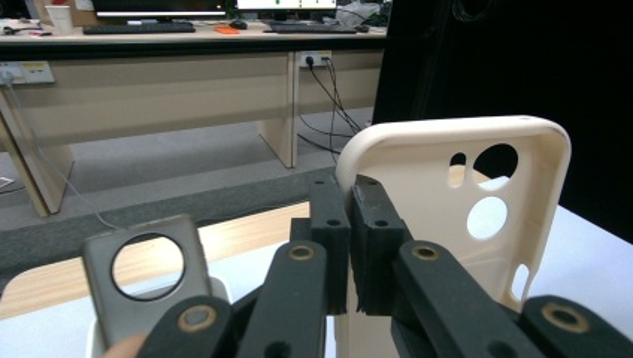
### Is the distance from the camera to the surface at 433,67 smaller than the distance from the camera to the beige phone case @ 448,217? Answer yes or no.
no

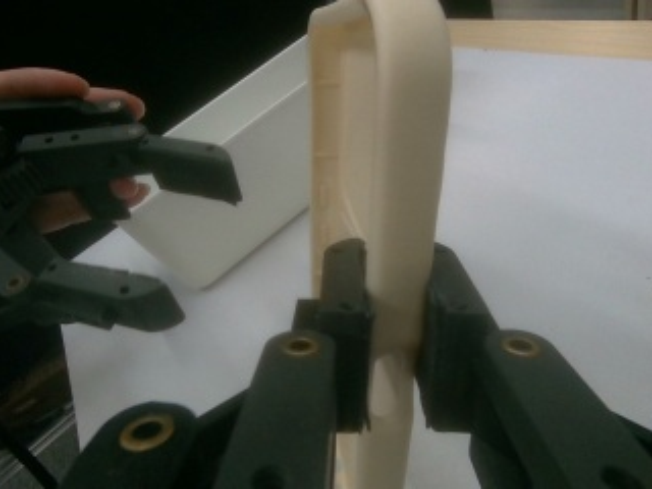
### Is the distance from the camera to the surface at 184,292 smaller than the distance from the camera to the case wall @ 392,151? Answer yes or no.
no

